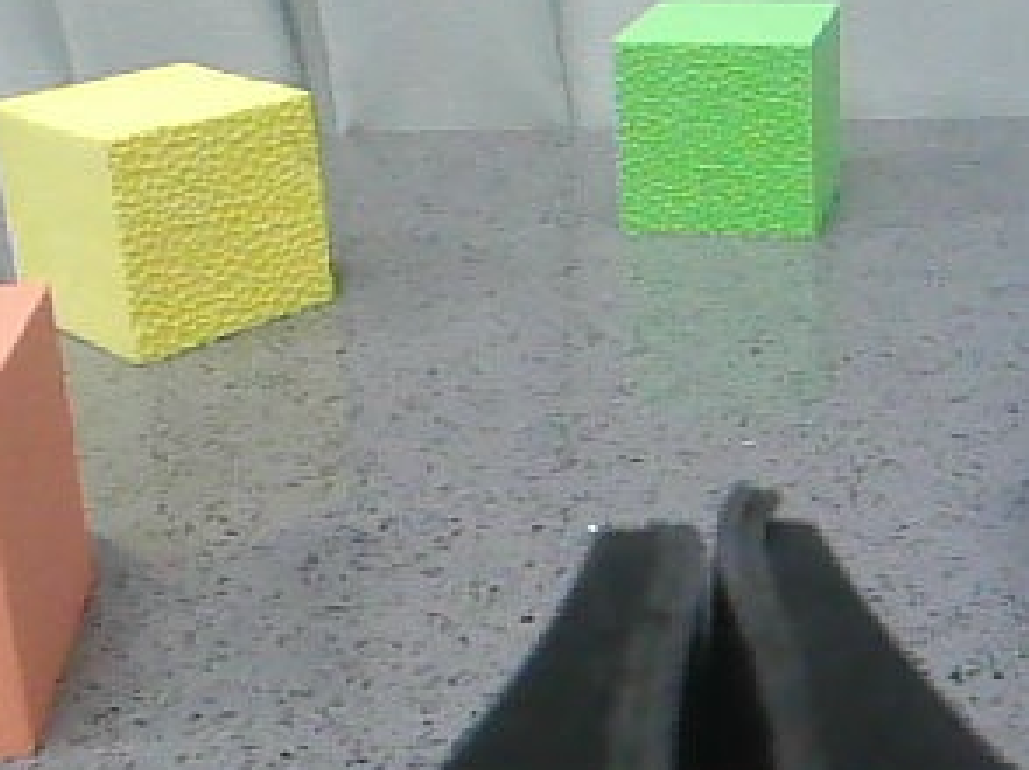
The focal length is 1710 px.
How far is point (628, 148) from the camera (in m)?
0.518
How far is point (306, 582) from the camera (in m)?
0.334
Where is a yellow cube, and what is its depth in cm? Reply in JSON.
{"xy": [166, 190], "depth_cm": 43.7}
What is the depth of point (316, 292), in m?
0.477
